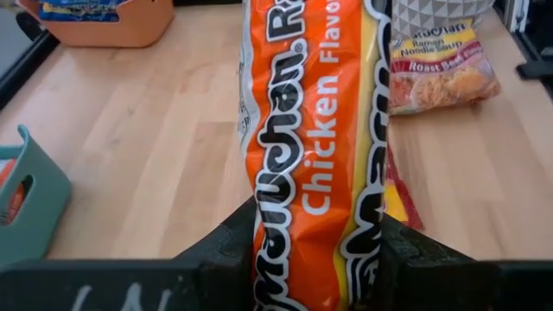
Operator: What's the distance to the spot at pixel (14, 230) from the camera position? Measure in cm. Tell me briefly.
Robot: The depth is 23.5 centimetres.
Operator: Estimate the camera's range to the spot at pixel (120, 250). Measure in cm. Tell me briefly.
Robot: Roughly 26.3 centimetres from the viewpoint.
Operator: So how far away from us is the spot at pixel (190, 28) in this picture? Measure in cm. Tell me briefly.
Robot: 47.0 centimetres or so.
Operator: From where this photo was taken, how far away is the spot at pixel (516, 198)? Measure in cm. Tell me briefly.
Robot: About 25.9 centimetres from the camera.
